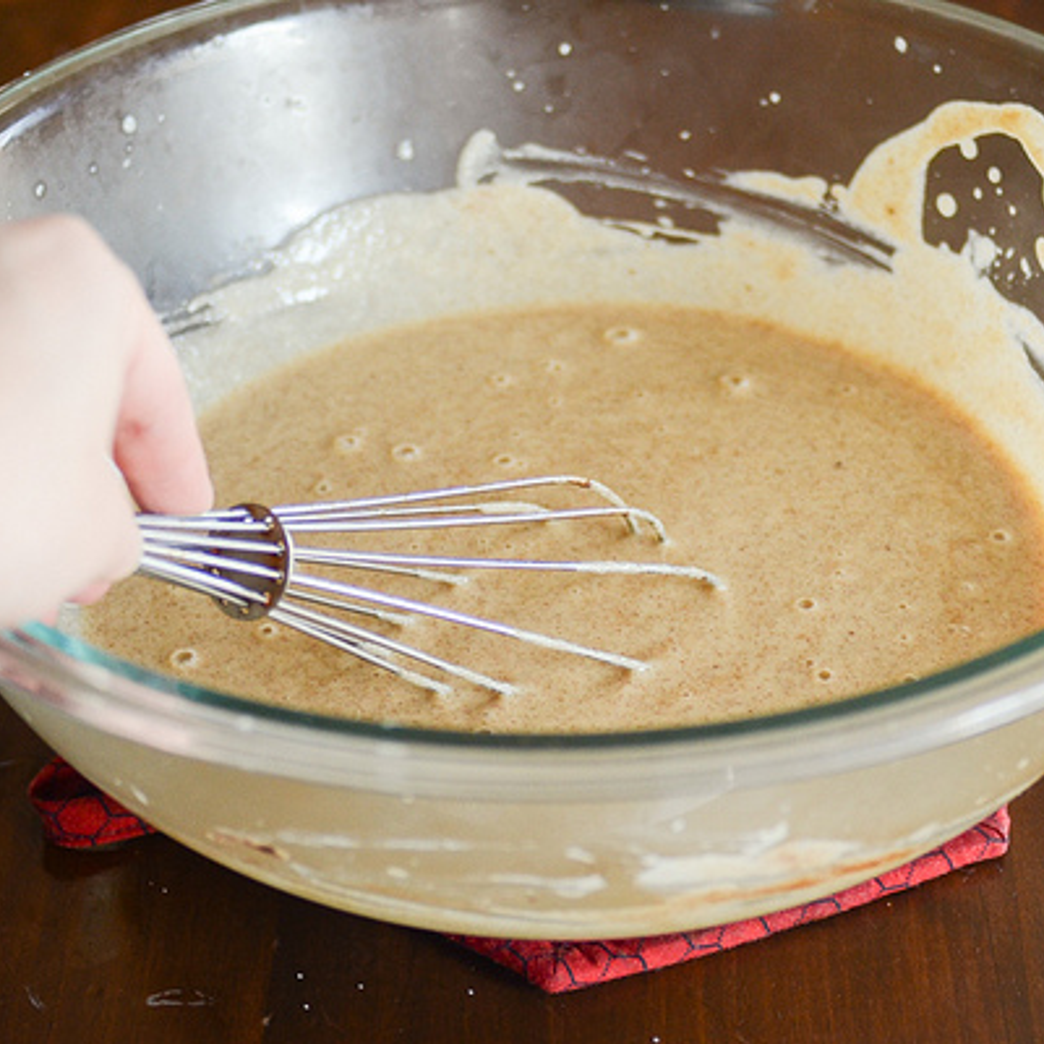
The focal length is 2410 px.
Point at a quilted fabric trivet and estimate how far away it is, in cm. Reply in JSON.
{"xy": [546, 956], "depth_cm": 50.7}
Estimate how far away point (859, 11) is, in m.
0.647
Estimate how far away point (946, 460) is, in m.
0.652
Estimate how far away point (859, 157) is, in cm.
67.8
